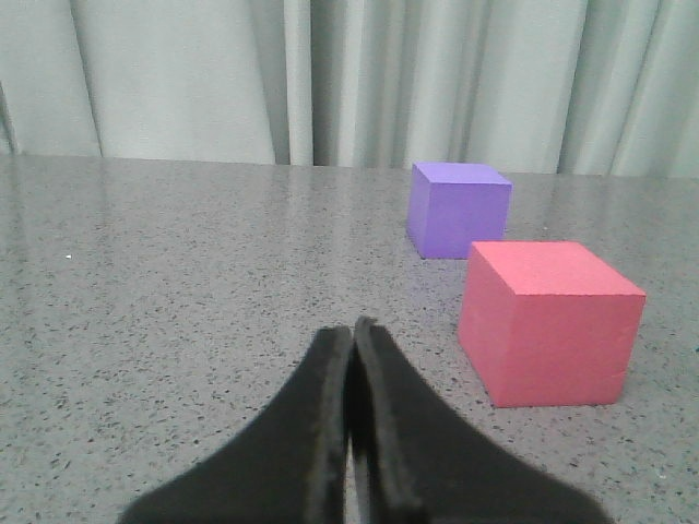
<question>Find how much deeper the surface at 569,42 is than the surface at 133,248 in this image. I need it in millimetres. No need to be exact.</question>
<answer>220 millimeters.</answer>
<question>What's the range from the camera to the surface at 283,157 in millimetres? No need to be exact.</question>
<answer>663 millimeters.</answer>
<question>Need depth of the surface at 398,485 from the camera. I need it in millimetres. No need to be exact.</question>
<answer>64 millimeters.</answer>
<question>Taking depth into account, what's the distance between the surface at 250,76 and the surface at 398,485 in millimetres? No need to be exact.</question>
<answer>600 millimeters.</answer>
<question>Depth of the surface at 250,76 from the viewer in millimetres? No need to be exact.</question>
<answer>612 millimeters.</answer>
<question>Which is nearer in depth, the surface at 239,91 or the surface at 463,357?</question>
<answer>The surface at 463,357.</answer>
